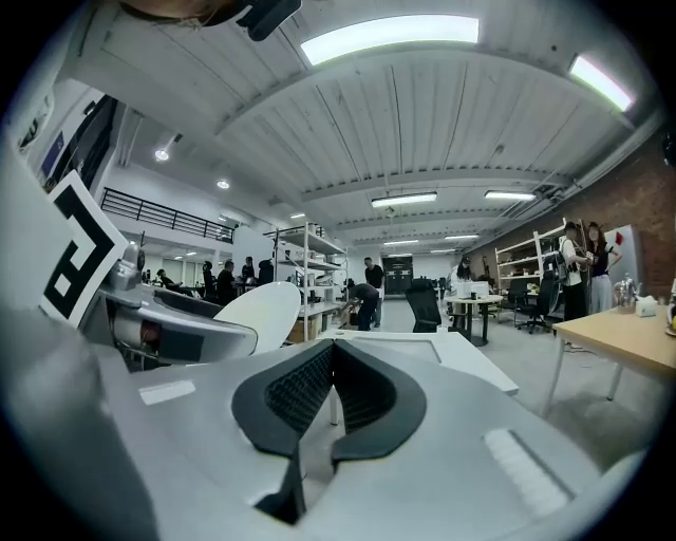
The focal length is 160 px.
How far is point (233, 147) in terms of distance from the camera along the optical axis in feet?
4.724

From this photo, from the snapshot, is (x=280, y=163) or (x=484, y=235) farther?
(x=484, y=235)

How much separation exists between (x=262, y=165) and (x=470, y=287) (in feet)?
10.756

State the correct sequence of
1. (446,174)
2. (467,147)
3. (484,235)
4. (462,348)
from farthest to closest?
(484,235) → (446,174) → (467,147) → (462,348)

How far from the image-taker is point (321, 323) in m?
2.286

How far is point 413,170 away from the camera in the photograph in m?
1.997

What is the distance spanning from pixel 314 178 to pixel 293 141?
744 millimetres

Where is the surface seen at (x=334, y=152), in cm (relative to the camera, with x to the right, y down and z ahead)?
(-6.2, -141.0, 174.3)

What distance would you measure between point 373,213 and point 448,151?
82.96 inches

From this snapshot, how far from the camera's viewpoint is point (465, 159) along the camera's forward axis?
156.5 cm

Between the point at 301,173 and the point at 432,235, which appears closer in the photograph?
the point at 301,173

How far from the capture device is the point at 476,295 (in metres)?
1.684

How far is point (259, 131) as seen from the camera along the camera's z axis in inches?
51.83

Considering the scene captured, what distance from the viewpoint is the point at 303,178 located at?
2.234m

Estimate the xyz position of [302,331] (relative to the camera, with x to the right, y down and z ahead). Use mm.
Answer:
(-446, 801, 1824)

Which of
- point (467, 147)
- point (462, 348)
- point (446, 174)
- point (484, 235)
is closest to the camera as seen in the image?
point (462, 348)

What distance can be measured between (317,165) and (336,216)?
66.54 inches

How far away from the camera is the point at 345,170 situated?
6.865 ft

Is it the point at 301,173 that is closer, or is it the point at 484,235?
the point at 301,173

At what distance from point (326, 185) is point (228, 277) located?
2.259 m

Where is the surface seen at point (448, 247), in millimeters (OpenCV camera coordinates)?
(3259, -528, 4192)

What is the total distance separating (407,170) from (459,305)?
2185mm

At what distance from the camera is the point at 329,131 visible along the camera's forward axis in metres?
1.419
